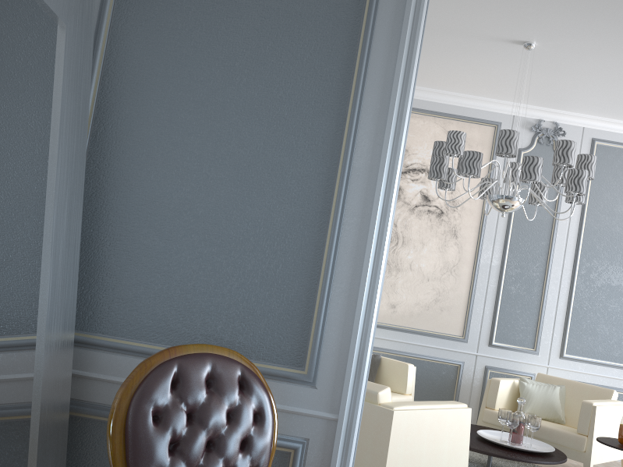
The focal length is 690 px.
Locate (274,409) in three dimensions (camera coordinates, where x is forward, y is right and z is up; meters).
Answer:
(1.93, -0.10, -0.49)

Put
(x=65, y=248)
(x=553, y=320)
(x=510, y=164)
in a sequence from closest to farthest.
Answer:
(x=65, y=248), (x=510, y=164), (x=553, y=320)

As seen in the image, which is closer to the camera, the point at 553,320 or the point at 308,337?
the point at 308,337

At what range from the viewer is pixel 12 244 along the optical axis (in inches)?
59.0

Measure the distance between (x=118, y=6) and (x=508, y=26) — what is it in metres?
2.84

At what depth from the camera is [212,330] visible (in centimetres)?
202

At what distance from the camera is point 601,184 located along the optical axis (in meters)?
5.78

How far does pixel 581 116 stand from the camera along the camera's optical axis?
5.75 metres

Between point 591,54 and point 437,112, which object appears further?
point 437,112

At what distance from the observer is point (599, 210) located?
18.9 feet

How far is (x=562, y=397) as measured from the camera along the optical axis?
5.15 m

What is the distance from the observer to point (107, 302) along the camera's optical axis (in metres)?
2.01

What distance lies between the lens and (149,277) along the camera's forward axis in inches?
79.5

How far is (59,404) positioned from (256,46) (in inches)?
45.6

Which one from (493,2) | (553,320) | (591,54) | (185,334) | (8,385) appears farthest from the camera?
(553,320)

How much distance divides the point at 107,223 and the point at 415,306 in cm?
398

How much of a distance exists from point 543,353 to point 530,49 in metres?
2.54

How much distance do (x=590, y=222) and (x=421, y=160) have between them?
149cm

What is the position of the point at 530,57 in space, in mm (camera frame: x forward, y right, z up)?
(4660, 1461, 1175)

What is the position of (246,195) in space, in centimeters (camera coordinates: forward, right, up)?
(204, -19, 11)

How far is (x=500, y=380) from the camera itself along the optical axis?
5001mm

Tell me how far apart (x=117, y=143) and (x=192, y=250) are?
1.29 feet

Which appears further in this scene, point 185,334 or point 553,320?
point 553,320
